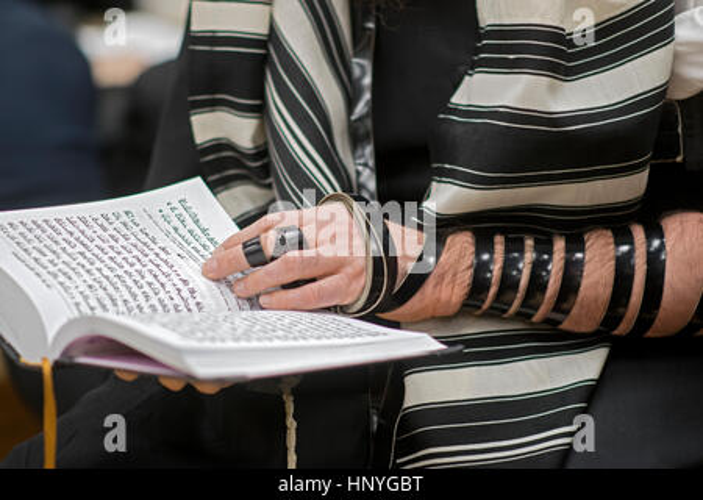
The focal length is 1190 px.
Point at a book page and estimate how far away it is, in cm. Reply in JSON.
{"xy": [236, 342], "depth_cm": 62.9}
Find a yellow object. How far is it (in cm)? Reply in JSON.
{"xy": [49, 416], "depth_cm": 67.9}
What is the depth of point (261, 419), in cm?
83.0
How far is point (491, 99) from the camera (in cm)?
80.7
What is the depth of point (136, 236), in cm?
77.4
